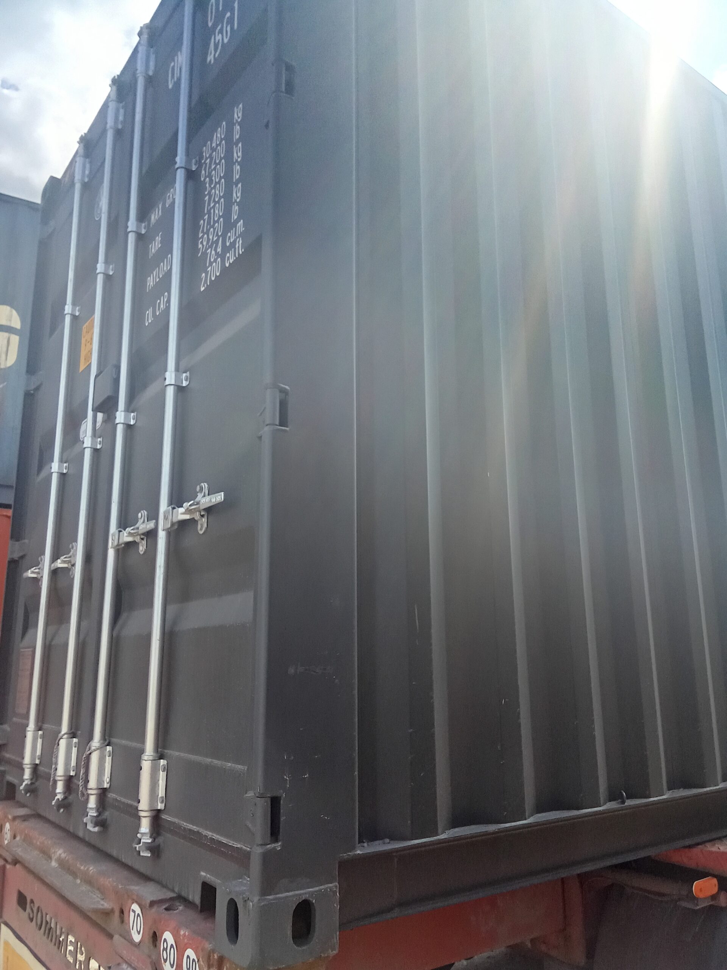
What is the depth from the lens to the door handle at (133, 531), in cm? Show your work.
Edge pixels: (109, 547), (155, 520)
Real size across the view ≈ 15.7 cm
Size in pixels = sqrt((155 - 109)^2 + (547 - 520)^2) = 53 px
Focal length ≈ 780 px
Depth = focal length * real size / size in pixels = 780 * 15.7 / 53 = 231.1 cm
